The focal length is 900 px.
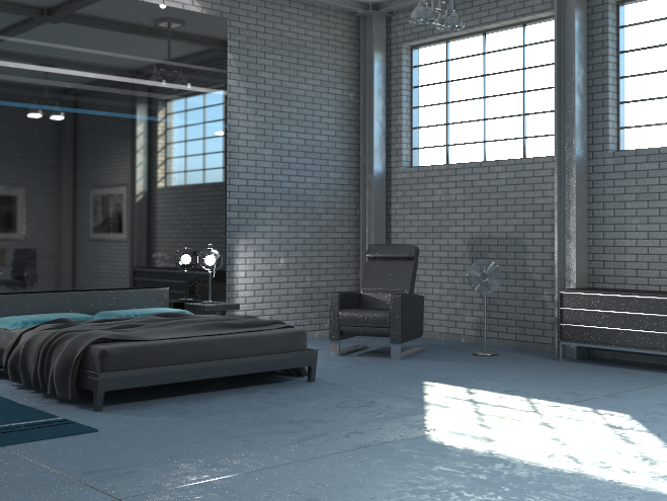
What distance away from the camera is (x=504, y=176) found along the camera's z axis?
31.5 ft

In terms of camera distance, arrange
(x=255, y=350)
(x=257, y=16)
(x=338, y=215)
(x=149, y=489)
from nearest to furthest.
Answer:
(x=149, y=489), (x=255, y=350), (x=257, y=16), (x=338, y=215)

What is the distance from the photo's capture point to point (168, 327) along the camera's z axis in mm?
7000

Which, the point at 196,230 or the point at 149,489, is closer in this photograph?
the point at 149,489

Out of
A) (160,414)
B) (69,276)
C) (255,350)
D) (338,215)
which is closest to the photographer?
(160,414)

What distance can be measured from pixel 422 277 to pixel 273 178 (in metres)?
2.10

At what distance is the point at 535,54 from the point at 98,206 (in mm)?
4812

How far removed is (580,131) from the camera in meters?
8.65

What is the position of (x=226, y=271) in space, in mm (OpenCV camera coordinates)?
(-1134, 223, 9524)

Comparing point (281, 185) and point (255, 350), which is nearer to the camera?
point (255, 350)

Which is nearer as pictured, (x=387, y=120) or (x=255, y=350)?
(x=255, y=350)

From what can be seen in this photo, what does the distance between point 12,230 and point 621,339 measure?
5.51 meters

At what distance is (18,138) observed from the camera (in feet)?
26.3

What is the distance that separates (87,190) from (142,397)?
2655 mm

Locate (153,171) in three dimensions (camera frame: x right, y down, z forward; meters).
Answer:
(-1.79, -0.79, 8.93)

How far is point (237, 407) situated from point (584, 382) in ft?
9.51

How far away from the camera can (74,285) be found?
8397 mm

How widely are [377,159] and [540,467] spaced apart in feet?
21.5

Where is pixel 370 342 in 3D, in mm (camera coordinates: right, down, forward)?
(417, 1021, 10009)

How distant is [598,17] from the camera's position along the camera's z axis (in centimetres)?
873

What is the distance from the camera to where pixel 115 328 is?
6.87 meters

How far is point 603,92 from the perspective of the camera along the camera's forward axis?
8.70m

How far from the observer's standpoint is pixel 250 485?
4257 mm
